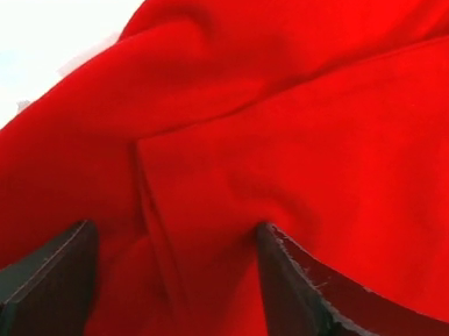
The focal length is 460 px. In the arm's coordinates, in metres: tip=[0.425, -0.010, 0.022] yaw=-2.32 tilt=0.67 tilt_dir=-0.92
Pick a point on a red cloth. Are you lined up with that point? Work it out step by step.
Red cloth: at (339, 73)
Going straight down, the gripper lands at: (175, 230)
Offset right in the picture ≈ 0.056 m
Offset up in the picture ≈ 0.051 m
Picture right, in the arm's axes = (cos(yaw), sin(yaw)) = (cos(-2.32), sin(-2.32)) = (-0.681, -0.732)
Picture up, in the arm's axes = (-sin(yaw), cos(yaw)) = (0.732, -0.681)
Move = offset right * picture right + offset up * picture up = 0.056 * (-0.681, -0.732) + 0.051 * (0.732, -0.681) = (-0.001, -0.076) m
New position = tip + move = (0.425, -0.010) + (-0.001, -0.076) = (0.424, -0.086) m
Length of the move = sqrt((-0.001)^2 + (-0.076)^2) = 0.076 m
Lined up (within 0.02 m)? 0.076 >= 0.02, so no
